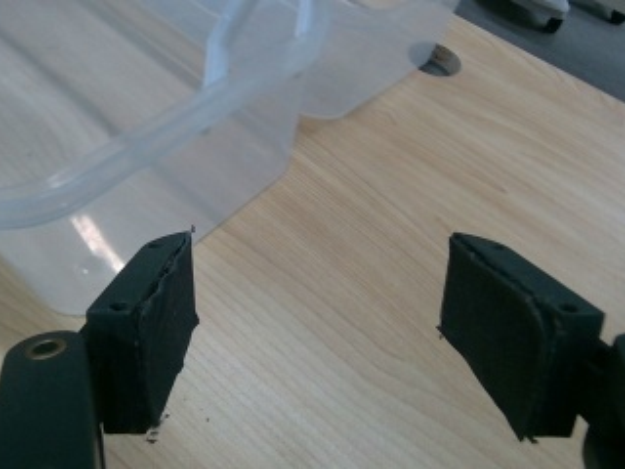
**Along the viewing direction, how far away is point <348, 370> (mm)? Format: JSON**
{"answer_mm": 215}

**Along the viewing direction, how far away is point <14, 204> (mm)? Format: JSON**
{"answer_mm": 124}

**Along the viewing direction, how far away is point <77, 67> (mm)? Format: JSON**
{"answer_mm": 301}

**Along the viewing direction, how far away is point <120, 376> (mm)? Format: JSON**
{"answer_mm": 68}

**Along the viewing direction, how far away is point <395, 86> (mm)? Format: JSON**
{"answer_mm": 352}

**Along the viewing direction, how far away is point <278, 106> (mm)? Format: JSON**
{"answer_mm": 224}

